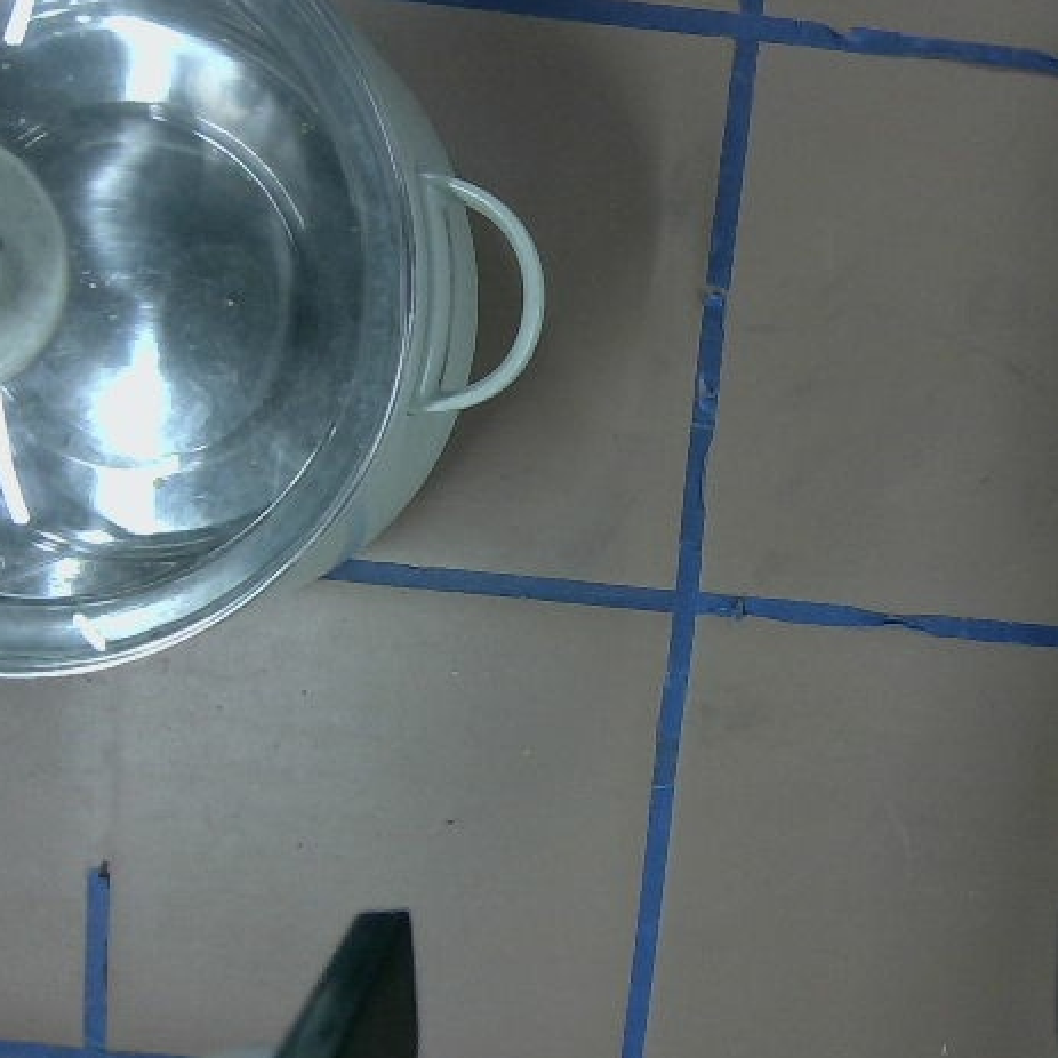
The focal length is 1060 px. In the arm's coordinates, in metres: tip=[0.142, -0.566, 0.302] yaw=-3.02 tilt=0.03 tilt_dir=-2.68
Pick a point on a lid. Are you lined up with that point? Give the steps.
Lid: pixel (167, 257)
Spot straight below the gripper: (664, 620)
Error right in the image ≈ -0.181 m
Error up in the image ≈ 0.147 m
Image right, in the arm's axes = (cos(yaw), sin(yaw)) = (cos(-3.02), sin(-3.02)) = (-0.993, -0.121)
Image up, in the arm's axes = (-sin(yaw), cos(yaw)) = (0.121, -0.993)
Move = error right * image right + error up * image up = -0.181 * (-0.993, -0.121) + 0.147 * (0.121, -0.993) = (0.198, -0.124) m
New position = tip + move = (0.142, -0.566) + (0.198, -0.124) = (0.340, -0.690) m
Length of the move = sqrt(0.198^2 + (-0.124)^2) = 0.234 m
Lined up (within 0.02 m)? 0.234 >= 0.02, so no
